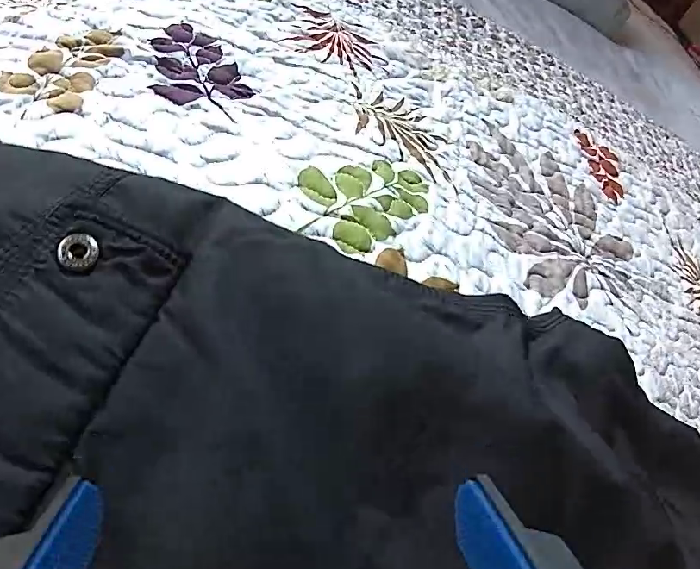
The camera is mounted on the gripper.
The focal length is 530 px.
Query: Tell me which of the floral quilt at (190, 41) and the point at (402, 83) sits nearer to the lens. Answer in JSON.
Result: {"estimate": "floral quilt at (190, 41)"}
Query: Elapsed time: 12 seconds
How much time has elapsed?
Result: 12 seconds have elapsed.
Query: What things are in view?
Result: Dark garment, leaf-patterned quilt, blue-tipped gripper
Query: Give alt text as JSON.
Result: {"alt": "A dark garment with a metal snap lying on a quilt with colorful leaf prints, with two blue gripper tips in front"}
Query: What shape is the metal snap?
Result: Round, like a ring
